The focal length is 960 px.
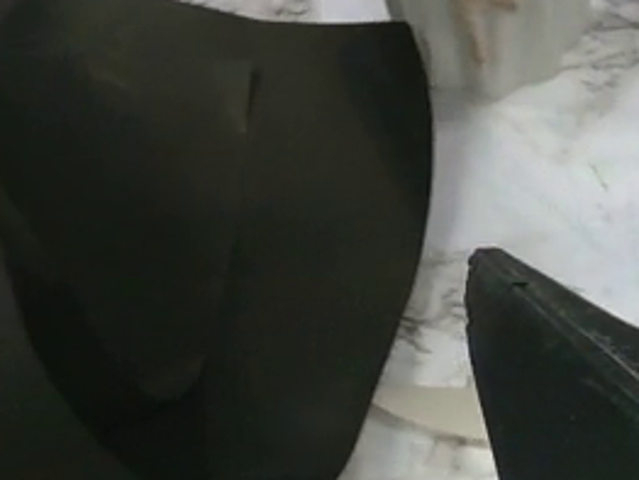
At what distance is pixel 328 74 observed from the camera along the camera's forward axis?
1.391 ft

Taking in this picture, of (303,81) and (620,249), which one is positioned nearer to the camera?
(620,249)

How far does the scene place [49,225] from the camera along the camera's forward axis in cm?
42.8

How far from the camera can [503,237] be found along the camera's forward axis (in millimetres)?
394

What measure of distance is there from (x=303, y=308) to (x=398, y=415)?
56mm

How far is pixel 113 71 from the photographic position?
0.45 meters

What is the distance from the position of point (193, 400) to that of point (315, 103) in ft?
0.45

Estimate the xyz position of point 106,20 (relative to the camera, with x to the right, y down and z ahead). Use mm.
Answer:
(-105, -108, 455)

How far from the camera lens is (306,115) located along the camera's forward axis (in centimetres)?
42.1

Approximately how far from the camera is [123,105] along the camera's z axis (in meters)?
0.44

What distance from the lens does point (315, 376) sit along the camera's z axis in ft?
1.28

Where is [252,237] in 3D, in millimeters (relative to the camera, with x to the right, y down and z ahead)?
(-29, -2, 410)

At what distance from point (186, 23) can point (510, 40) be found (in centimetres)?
16.5

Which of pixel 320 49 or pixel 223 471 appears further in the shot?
pixel 320 49

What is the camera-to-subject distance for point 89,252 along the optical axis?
42.2cm

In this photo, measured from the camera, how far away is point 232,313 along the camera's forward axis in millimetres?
403

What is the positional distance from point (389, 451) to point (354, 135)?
131 millimetres

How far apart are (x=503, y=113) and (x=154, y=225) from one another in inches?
6.19

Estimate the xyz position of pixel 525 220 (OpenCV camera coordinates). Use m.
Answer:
(0.082, -0.009, 0.394)

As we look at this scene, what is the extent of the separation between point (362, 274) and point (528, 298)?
276mm

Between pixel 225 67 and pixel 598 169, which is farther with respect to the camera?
pixel 225 67
